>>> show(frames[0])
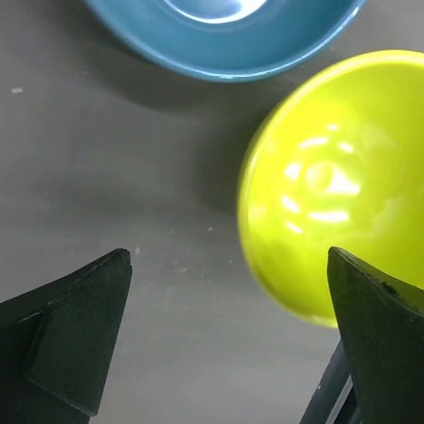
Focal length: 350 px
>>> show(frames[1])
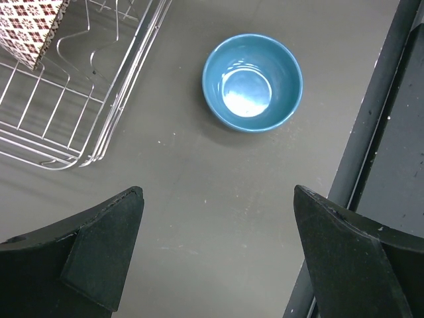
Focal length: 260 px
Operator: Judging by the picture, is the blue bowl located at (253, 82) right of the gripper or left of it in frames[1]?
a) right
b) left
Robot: a)
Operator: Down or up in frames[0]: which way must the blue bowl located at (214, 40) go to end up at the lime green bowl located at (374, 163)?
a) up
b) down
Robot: b)
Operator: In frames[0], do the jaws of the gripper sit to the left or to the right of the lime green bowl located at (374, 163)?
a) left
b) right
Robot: a)
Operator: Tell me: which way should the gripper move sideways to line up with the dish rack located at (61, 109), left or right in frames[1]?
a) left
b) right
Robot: a)
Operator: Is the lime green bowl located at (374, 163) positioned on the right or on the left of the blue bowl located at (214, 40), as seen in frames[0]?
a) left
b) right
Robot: b)
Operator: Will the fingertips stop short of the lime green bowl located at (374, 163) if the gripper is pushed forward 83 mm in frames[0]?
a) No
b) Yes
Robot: a)
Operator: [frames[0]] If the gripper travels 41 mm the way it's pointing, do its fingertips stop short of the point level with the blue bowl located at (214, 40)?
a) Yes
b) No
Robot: a)
